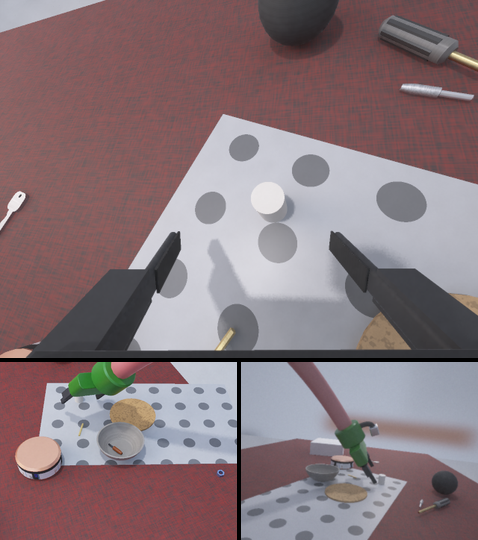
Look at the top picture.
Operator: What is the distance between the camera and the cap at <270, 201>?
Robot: 12.1 cm.
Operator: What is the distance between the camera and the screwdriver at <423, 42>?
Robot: 15.0 cm.
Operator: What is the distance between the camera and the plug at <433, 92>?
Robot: 14.1 cm.
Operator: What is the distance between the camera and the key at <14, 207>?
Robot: 21.9 cm.
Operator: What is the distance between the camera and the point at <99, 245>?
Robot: 17.5 cm.
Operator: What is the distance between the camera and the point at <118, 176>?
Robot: 20.0 cm.
